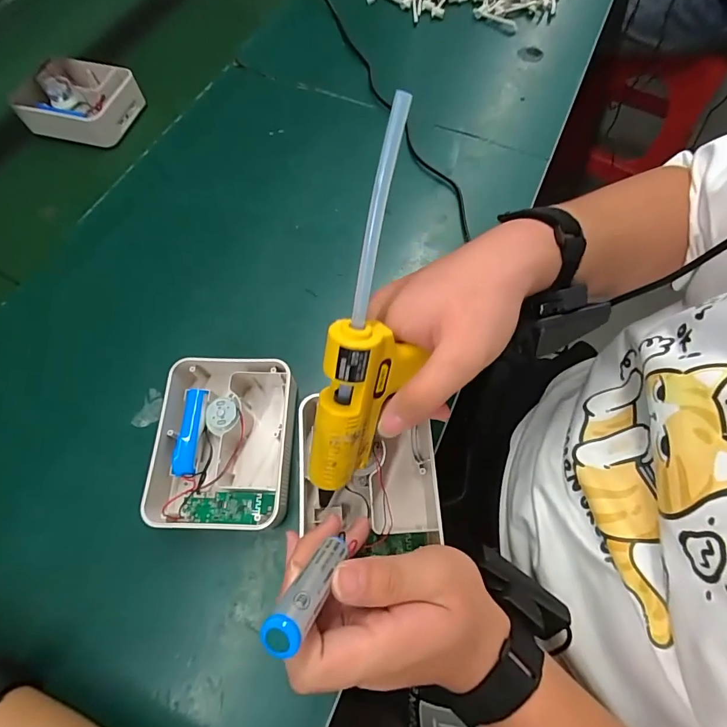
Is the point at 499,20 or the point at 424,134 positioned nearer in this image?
the point at 424,134

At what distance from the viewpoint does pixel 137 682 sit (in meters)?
0.301

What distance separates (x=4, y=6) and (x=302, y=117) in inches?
22.95

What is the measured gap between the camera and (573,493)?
36.1cm

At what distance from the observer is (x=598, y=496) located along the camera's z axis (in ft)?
1.098

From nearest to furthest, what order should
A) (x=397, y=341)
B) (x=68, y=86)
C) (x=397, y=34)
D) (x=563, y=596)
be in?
(x=397, y=341)
(x=563, y=596)
(x=68, y=86)
(x=397, y=34)

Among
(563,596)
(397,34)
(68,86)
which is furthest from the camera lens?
(397,34)

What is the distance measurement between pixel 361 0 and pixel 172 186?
1.347ft

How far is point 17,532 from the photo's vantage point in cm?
33.1

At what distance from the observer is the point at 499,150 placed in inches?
19.32

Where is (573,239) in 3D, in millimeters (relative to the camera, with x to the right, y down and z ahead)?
(138, -82, 273)

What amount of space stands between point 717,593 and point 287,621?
0.739 feet

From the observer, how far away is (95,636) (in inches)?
12.36

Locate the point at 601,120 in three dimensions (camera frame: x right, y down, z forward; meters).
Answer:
(0.711, -0.729, 1.226)

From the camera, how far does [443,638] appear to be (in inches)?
8.93

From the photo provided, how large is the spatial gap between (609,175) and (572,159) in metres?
0.126

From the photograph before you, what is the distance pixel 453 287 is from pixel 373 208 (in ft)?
0.231

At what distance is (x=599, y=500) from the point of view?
13.10 inches

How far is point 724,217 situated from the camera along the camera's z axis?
291 millimetres

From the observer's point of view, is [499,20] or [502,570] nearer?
[502,570]

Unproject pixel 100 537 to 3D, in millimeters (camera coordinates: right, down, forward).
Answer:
(-216, 142, 349)

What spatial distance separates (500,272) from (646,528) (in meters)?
0.221

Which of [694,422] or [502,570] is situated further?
[502,570]
